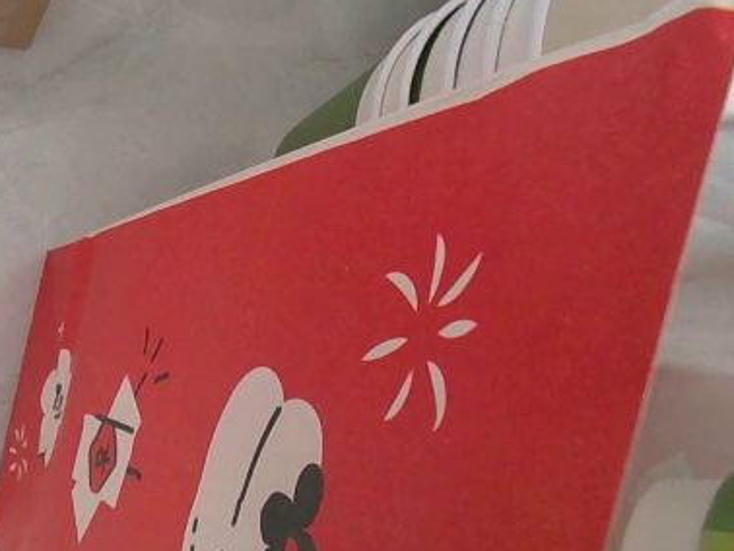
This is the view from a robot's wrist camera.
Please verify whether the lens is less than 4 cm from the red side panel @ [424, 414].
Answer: no
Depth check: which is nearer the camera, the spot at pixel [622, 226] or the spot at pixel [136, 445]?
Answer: The spot at pixel [622, 226] is in front.
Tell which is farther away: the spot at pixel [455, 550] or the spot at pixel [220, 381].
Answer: The spot at pixel [220, 381], it's more distant.
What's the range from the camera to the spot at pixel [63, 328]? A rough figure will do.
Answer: Somewhere near 23 cm.
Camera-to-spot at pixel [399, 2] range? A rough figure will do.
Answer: I'd estimate 38 cm.
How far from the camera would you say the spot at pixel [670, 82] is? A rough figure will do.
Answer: Its depth is about 7 cm.
